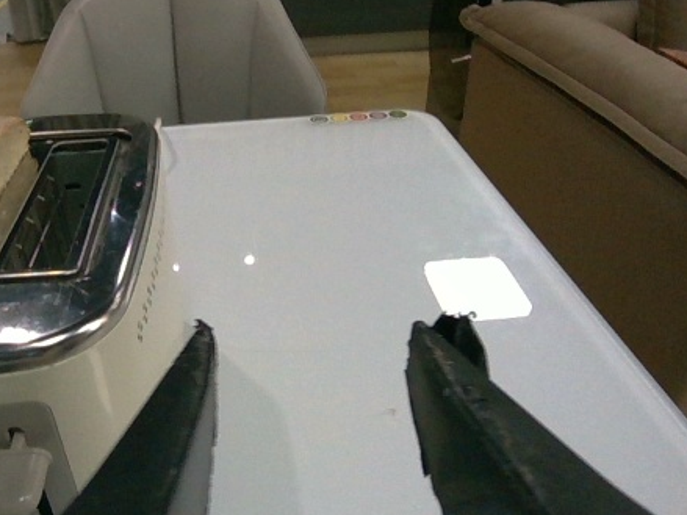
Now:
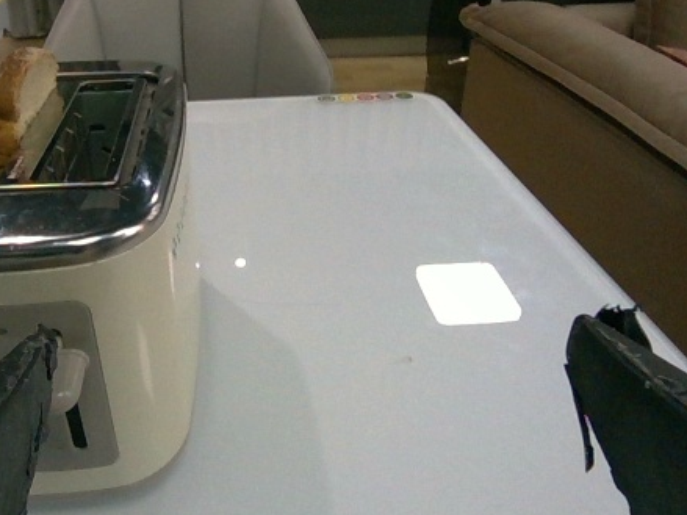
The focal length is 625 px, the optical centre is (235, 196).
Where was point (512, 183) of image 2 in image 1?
[504, 211]
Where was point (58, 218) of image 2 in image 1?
[21, 314]
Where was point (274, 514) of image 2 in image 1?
out of view
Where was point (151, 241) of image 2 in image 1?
[114, 332]
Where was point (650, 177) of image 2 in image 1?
[652, 186]
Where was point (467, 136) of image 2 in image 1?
[460, 159]
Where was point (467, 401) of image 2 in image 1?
hidden
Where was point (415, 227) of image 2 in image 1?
[404, 262]
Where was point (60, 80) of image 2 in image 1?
[33, 141]
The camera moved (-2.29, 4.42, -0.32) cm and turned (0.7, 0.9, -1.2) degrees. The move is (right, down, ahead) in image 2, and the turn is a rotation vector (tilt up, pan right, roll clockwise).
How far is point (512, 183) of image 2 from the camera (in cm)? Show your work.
Same point in image 1: (504, 211)
Lens distortion: small
With the camera's turn undone = (504, 211) rotated by (-0.7, -0.9, 1.2) degrees = (492, 224)
Shift in y = 224 − 183 = 41 px
Pixels from centre = 224 − 196 = 28 px
Depth = (focal length × move down − pixels from centre × move ahead) / shift = (625 × 4.42 − 28 × (-0.32)) / 41 = (2762.5 − (-8.96)) / 41 = 2771.46 / 41 = 67.6 cm
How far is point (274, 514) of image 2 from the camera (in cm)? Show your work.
Same point in image 1: out of view, so can't triangulate
Depth by eye ≈ 35.5 cm
